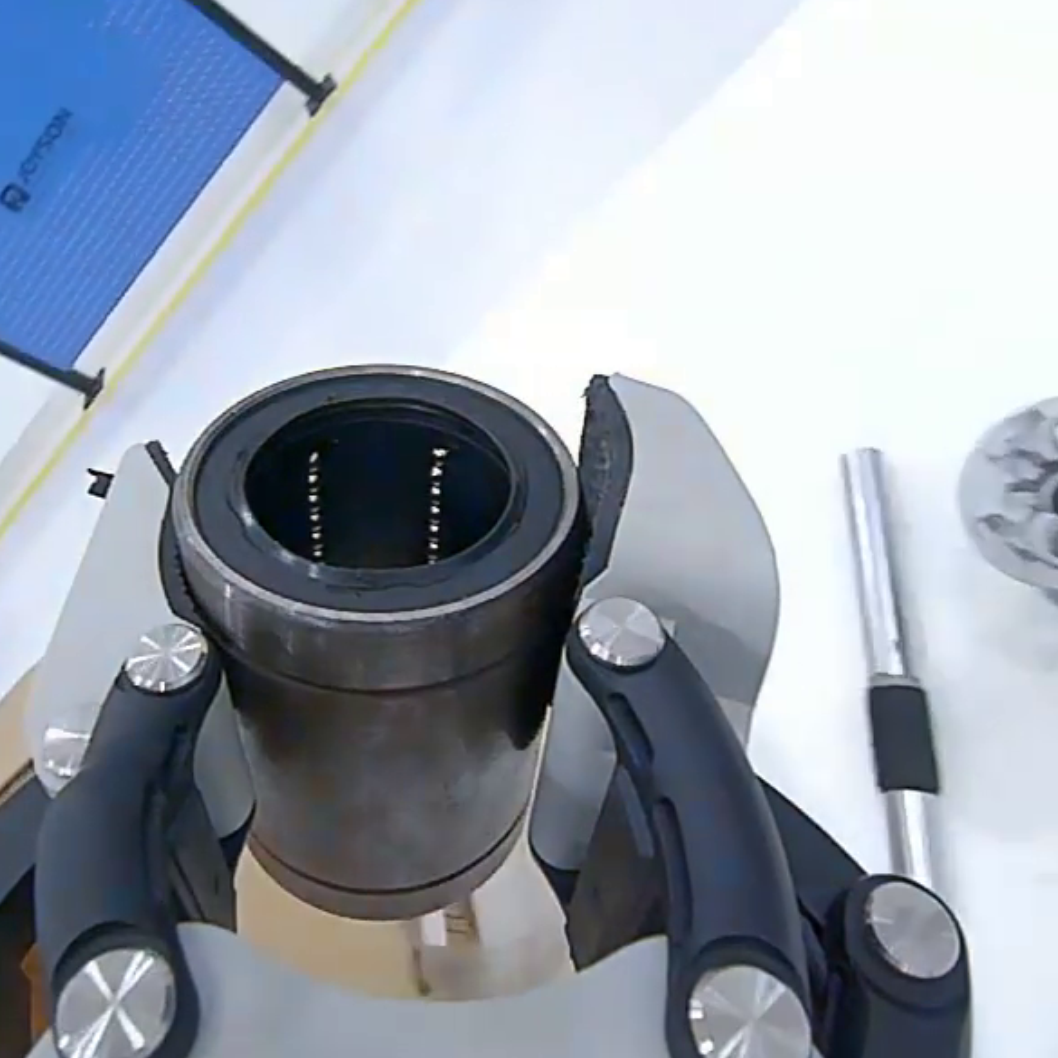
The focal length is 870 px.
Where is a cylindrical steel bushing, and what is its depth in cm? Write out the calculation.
Location: (378, 536)
Edge pixels: (342, 370), (470, 890)
Size in the image = sqrt((470 - 342)^2 + (890 - 370)^2) = 536 px
Real size ≈ 7.4 cm
Distance = focal length * real size / size in the image = 870 * 7.4 / 536 = 12.0 cm
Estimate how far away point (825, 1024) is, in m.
0.068
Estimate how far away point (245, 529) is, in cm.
9.8
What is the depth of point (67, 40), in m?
2.556
